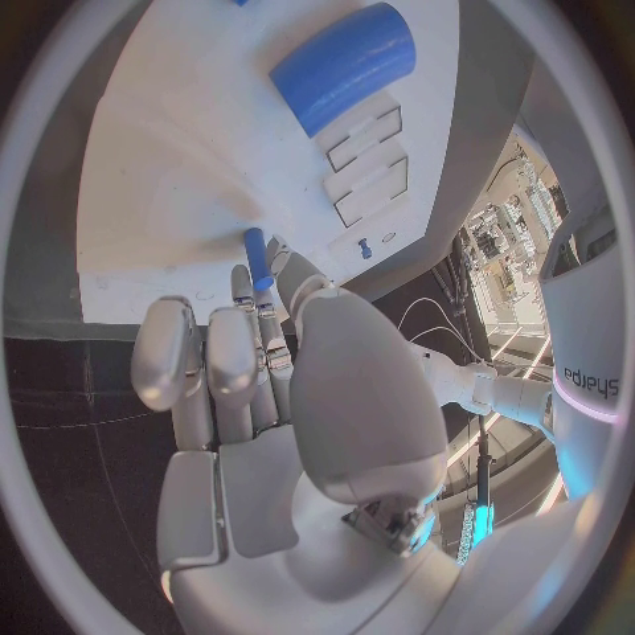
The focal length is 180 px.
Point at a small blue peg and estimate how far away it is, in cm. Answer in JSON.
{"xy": [257, 258], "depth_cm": 12.6}
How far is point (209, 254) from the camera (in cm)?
14.6
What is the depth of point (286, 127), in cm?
8.2
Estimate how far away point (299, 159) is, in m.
0.105
